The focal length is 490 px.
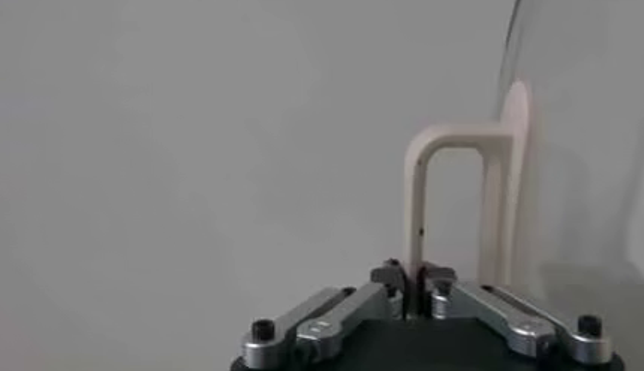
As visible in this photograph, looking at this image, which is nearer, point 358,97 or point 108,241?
point 358,97

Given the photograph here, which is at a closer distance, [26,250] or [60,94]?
[60,94]

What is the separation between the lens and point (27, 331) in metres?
0.756

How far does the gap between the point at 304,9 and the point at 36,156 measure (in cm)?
38.7

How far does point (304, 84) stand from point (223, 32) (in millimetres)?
104

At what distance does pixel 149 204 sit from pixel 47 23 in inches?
9.26

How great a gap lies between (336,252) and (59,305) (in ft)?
1.313

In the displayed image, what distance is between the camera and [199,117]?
0.592 meters

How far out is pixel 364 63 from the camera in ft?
1.735

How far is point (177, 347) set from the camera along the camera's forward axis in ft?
2.376

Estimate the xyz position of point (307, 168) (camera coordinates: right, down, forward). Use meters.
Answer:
(-0.015, -0.021, 0.590)

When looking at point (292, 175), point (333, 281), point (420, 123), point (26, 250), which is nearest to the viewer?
point (420, 123)

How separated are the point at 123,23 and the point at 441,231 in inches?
17.10

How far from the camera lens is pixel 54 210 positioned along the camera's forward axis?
67.6cm

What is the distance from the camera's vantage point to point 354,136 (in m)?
0.564

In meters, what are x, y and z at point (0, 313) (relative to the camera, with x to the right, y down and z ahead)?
(-0.442, 0.176, 0.754)

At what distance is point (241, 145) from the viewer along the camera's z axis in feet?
1.952

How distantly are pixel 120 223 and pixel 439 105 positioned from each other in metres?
0.427

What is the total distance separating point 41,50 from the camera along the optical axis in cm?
59.8

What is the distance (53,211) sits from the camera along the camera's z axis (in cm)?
67.7

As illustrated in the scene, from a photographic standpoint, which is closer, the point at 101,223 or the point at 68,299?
the point at 101,223

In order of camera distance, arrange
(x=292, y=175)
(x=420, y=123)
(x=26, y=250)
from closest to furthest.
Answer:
(x=420, y=123)
(x=292, y=175)
(x=26, y=250)

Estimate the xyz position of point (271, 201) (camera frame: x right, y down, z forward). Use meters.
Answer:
(-0.059, 0.018, 0.616)
